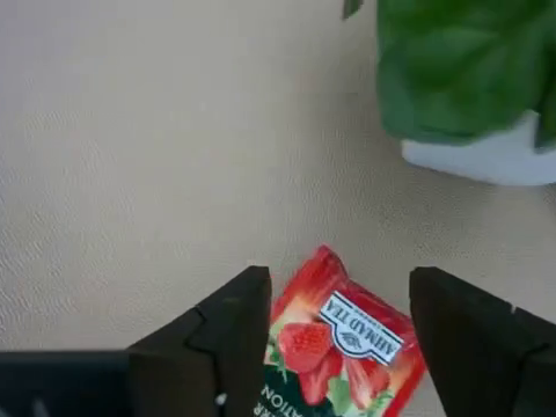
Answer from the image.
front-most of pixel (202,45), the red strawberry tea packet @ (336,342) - the red strawberry tea packet @ (336,342)
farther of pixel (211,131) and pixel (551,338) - pixel (211,131)
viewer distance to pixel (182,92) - 17.7 cm
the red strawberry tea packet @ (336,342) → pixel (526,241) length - 9.5 cm
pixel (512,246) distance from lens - 15.5 cm
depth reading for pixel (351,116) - 17.5 cm
